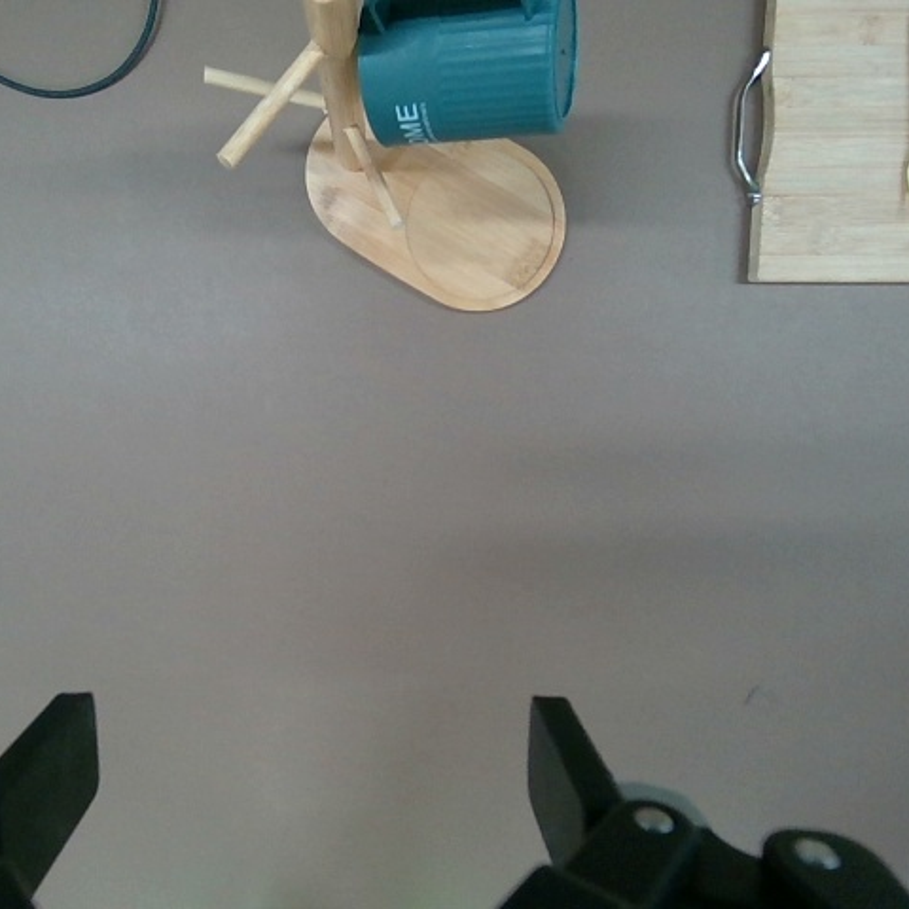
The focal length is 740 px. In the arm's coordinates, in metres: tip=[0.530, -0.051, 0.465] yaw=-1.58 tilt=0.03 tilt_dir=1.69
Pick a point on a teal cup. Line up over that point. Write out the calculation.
Teal cup: at (455, 71)
Where the gripper would land: (363, 485)
Offset right in the image ≈ 0.056 m
Offset up in the image ≈ 0.233 m
Image right, in the arm's axes = (cos(yaw), sin(yaw)) = (cos(-1.58), sin(-1.58)) = (-0.009, -1.000)
Image up, in the arm's axes = (-sin(yaw), cos(yaw)) = (1.000, -0.009)
Move = offset right * image right + offset up * image up = 0.056 * (-0.009, -1.000) + 0.233 * (1.000, -0.009) = (0.232, -0.058) m
Target = tip + move = (0.530, -0.051) + (0.232, -0.058) = (0.762, -0.109) m
Length of the move = sqrt(0.232^2 + (-0.058)^2) = 0.239 m
Lined up before moving (within 0.02 m)? 0.239 >= 0.02, so no
